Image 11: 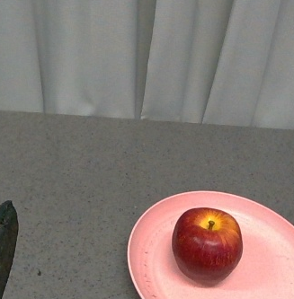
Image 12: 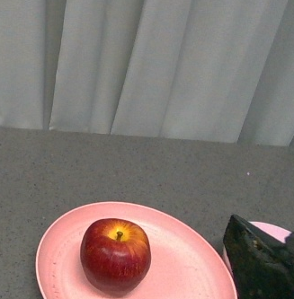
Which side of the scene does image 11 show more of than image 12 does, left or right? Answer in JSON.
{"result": "left"}
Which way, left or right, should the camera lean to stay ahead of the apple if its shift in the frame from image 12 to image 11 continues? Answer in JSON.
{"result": "right"}
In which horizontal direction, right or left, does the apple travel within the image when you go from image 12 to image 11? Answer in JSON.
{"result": "right"}
